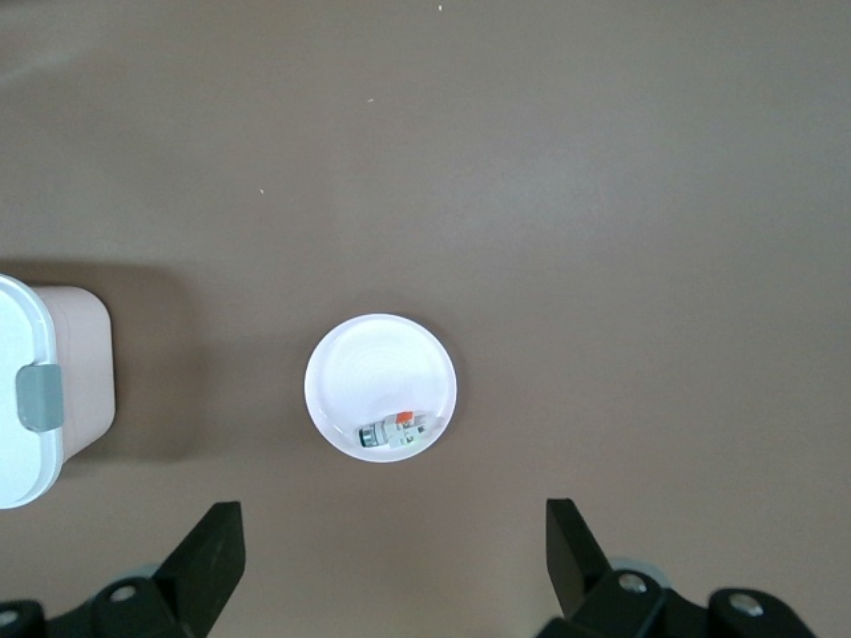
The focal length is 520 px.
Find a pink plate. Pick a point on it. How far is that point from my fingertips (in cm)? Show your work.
Where the fingertips would meet: pixel (394, 508), depth ~ 16.4 cm
Pink plate: pixel (375, 362), depth ~ 63.0 cm
Forward = object depth - fingertip depth = 63.0 - 16.4 = 46.6 cm
Right of the fingertips ~ -5.4 cm
Down from the fingertips ~ -1.0 cm
Straight-line distance = sqrt(forward**2 + right**2 + down**2) = sqrt(46.6**2 + (-5.4)**2 + (-1.0)**2) = 46.9 cm
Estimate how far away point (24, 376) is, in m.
0.488
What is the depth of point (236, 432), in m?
0.654
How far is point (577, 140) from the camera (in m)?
0.596
